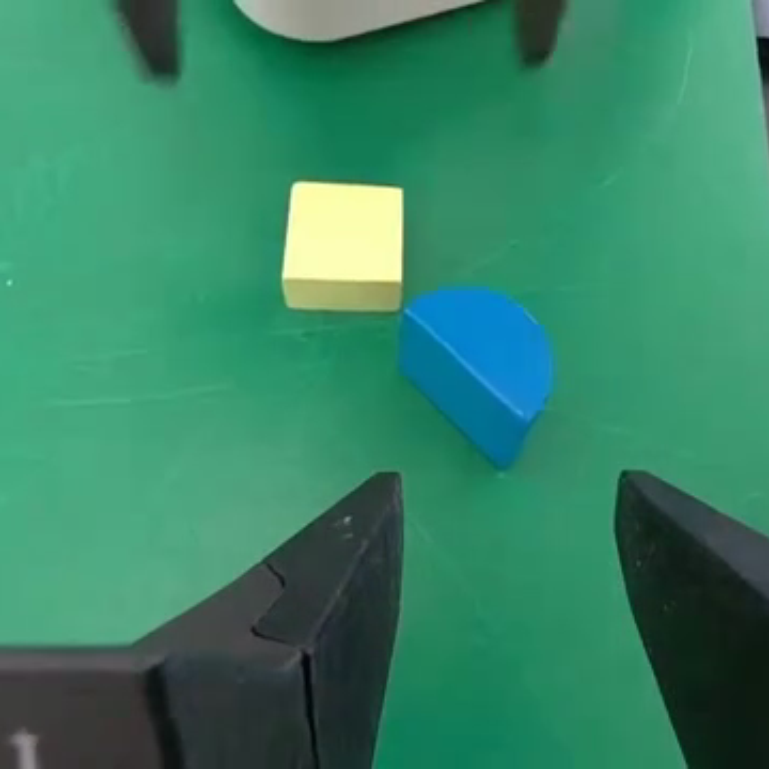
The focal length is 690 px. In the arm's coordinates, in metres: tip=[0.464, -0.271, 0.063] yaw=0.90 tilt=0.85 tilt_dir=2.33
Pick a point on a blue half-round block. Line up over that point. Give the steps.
Blue half-round block: at (477, 372)
Going straight down, the gripper lands at: (449, 586)
Offset right in the image: about 0.002 m
Offset up in the image: about 0.038 m
Image right, in the arm's axes = (cos(yaw), sin(yaw)) = (cos(0.90), sin(0.90)) = (0.622, 0.783)
Image up, in the arm's axes = (-sin(yaw), cos(yaw)) = (-0.783, 0.622)
Move = offset right * image right + offset up * image up = 0.002 * (0.622, 0.783) + 0.038 * (-0.783, 0.622) = (-0.029, 0.025) m
Goal = tip + move = (0.464, -0.271) + (-0.029, 0.025) = (0.435, -0.246) m
Distance to move = sqrt((-0.029)^2 + 0.025^2) = 0.038 m
Lined up to begin with (within 0.02 m)? 0.038 >= 0.02, so no
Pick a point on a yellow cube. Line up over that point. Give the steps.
Yellow cube: at (342, 244)
Going straight down, the gripper lands at: (449, 586)
Offset right in the image: about -0.031 m
Offset up in the image: about 0.083 m
Image right, in the arm's axes = (cos(yaw), sin(yaw)) = (cos(0.90), sin(0.90)) = (0.622, 0.783)
Image up, in the arm's axes = (-sin(yaw), cos(yaw)) = (-0.783, 0.622)
Move = offset right * image right + offset up * image up = -0.031 * (0.622, 0.783) + 0.083 * (-0.783, 0.622) = (-0.084, 0.027) m
Goal = tip + move = (0.464, -0.271) + (-0.084, 0.027) = (0.380, -0.244) m
Distance to move = sqrt((-0.084)^2 + 0.027^2) = 0.088 m
Lined up to begin with (within 0.02 m)? 0.088 >= 0.02, so no
